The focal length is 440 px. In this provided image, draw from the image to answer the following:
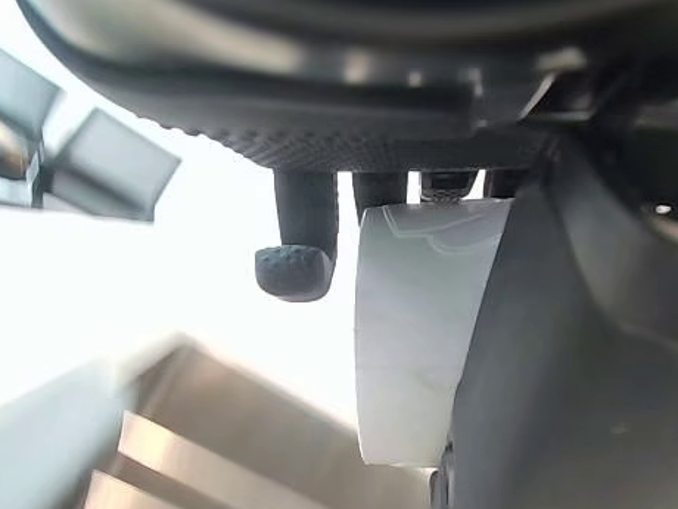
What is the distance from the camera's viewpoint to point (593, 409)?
0.052m

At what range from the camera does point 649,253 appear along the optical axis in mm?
43

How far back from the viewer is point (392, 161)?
0.236ft

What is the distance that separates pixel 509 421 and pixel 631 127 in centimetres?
4.3

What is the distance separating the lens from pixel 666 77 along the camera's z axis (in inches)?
1.79

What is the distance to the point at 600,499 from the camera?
0.187 feet

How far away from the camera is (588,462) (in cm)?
5.5

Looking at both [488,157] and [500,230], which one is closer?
[488,157]

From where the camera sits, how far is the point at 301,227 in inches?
4.78

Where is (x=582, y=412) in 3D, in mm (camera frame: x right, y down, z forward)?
(32, 21, 53)

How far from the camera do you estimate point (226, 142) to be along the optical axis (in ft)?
0.225

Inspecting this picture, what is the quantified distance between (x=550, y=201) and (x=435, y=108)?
0.019 m

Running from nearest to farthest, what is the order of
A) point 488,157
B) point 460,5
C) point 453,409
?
point 460,5 → point 488,157 → point 453,409

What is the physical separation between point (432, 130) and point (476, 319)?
40 mm

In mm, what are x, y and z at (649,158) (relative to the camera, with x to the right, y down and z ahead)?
(36, -11, 49)

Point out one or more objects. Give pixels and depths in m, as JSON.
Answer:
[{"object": "cup", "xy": [419, 325], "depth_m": 0.091}]

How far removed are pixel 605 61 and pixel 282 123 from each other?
0.123ft

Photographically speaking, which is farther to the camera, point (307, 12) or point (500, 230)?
point (500, 230)
